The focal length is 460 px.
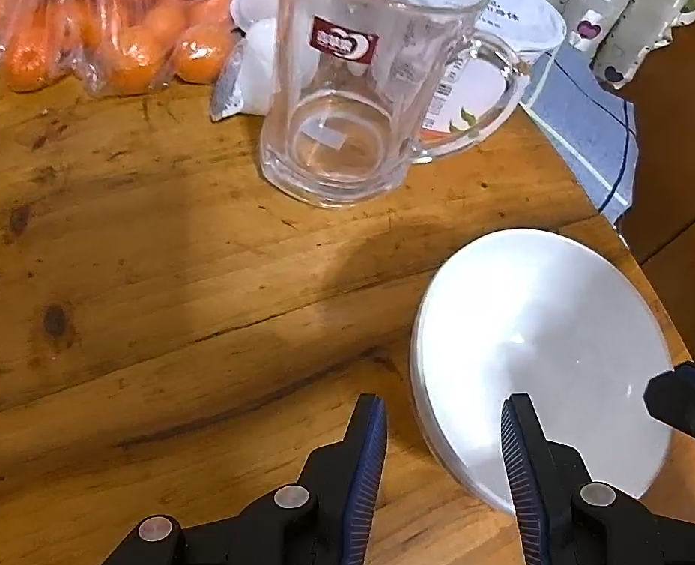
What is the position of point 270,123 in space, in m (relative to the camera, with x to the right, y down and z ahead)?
(-0.039, -0.075, 0.209)

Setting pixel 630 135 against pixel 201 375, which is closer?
pixel 201 375

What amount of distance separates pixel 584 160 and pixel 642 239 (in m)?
0.451

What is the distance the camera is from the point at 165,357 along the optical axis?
18.2cm

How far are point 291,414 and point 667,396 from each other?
0.147m

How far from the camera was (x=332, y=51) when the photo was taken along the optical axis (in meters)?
0.150

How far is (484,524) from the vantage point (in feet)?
0.560

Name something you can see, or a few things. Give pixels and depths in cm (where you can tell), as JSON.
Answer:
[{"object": "clear glass mug", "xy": [354, 66]}, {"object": "round wooden table", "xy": [107, 276], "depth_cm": 19.3}]

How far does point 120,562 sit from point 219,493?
103 mm

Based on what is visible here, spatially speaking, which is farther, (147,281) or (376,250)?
(376,250)

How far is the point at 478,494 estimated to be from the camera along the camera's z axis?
0.122 metres

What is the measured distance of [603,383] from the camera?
0.512 ft

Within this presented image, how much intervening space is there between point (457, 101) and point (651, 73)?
0.739m

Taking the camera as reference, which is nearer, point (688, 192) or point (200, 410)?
point (200, 410)

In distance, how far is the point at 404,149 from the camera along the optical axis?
8.51 inches

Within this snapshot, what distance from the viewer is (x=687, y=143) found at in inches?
26.51

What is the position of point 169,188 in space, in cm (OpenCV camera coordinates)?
(-9.2, -4.7, 22.0)

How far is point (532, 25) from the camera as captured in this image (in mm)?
219
